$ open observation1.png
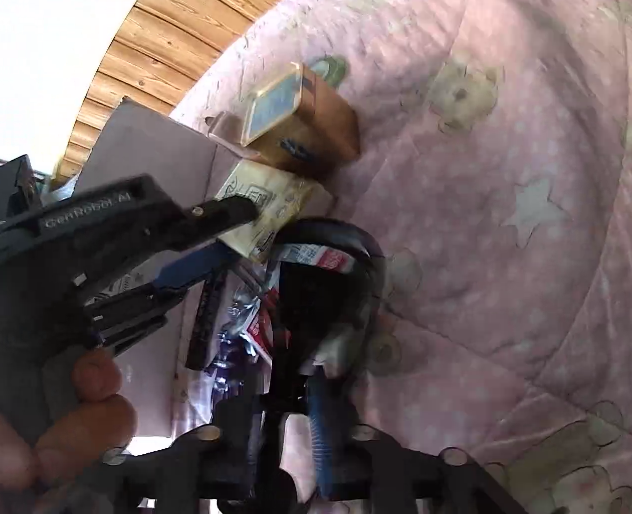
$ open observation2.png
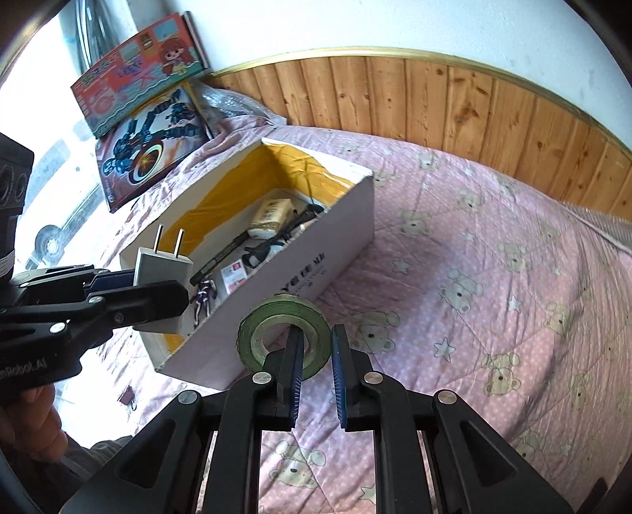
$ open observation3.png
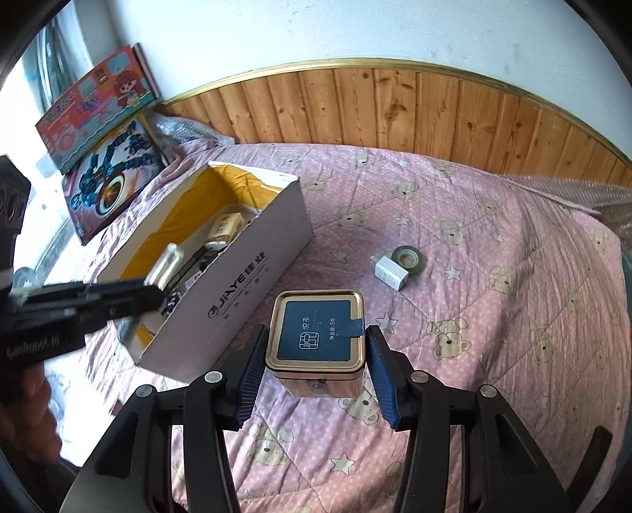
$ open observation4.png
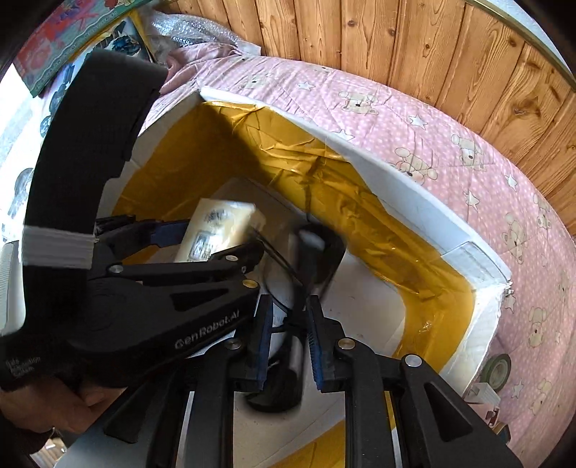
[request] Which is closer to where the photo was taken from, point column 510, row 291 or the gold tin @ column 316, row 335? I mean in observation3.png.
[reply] The gold tin @ column 316, row 335.
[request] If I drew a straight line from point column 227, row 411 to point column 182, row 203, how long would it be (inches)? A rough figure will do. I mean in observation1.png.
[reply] 9 in.
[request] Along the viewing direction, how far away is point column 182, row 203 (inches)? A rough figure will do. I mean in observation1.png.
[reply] 10 in.
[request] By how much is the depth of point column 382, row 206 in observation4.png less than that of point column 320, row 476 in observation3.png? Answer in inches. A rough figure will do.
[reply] 4 in.
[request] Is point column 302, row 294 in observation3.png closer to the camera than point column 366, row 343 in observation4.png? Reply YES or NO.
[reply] YES.
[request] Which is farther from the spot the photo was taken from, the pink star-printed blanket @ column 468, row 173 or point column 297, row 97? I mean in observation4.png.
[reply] Point column 297, row 97.
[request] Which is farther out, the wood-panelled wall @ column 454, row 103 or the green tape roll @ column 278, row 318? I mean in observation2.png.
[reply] The wood-panelled wall.
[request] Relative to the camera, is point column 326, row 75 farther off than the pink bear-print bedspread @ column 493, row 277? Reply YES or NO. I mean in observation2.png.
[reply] YES.
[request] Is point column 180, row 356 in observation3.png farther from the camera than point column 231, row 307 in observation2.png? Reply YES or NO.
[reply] YES.
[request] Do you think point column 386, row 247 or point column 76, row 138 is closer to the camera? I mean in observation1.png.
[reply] Point column 386, row 247.
